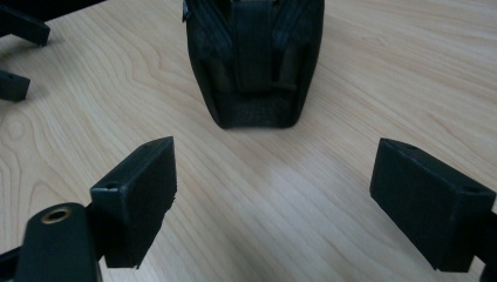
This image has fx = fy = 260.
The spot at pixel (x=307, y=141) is 0.0cm above the tabletop.
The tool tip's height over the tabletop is 4.0cm.
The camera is 13.2cm above the tabletop.
